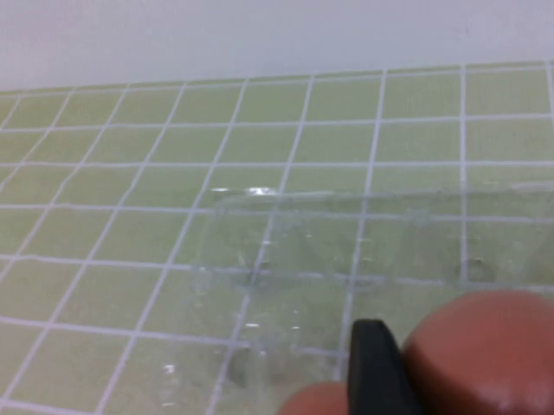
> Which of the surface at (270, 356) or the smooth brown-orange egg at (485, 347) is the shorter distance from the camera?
smooth brown-orange egg at (485, 347)
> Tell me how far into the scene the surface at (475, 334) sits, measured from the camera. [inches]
4.4
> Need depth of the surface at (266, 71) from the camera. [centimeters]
37.2
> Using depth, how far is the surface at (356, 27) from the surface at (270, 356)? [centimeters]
21.6
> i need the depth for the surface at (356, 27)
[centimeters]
33.1
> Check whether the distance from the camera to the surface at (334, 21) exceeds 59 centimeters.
no
